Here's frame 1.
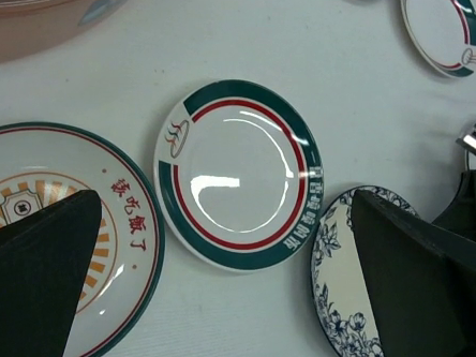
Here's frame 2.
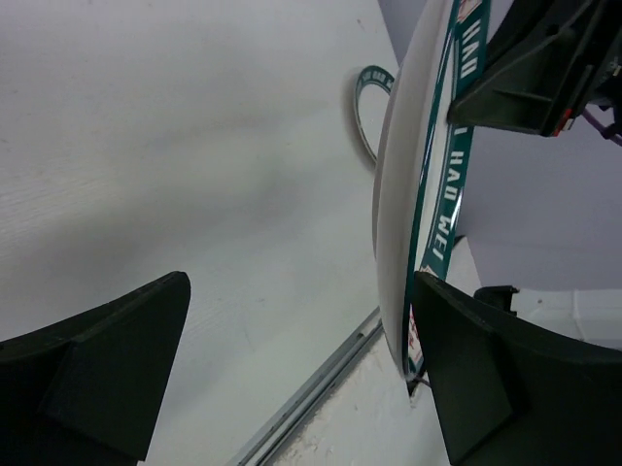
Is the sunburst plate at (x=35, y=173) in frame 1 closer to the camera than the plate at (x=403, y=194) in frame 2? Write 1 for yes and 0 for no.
0
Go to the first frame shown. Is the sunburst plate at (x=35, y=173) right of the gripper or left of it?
left
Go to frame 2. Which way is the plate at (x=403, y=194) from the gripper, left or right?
right
